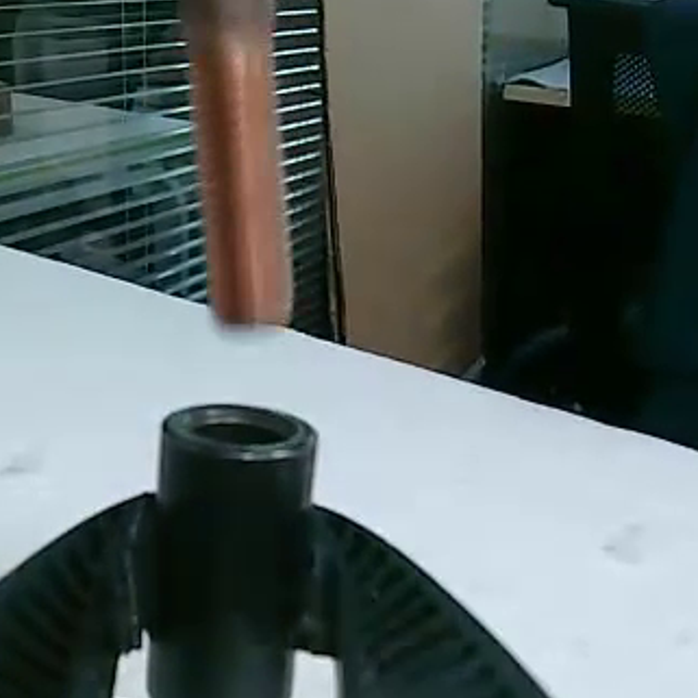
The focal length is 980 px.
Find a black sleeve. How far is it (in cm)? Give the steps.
Location: (235, 501)
Opposite edges: (145, 556), (311, 579)
Size in pixels = √((311 − 145)² + (579 − 556)²) = 168 px
Physical size ≈ 2.1 cm
Depth = focal length × physical size / size in pixels = 980 × 2.1 / 168 = 12.2 cm
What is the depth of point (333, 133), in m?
1.209
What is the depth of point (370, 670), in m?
0.096
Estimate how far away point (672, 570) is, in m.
0.360
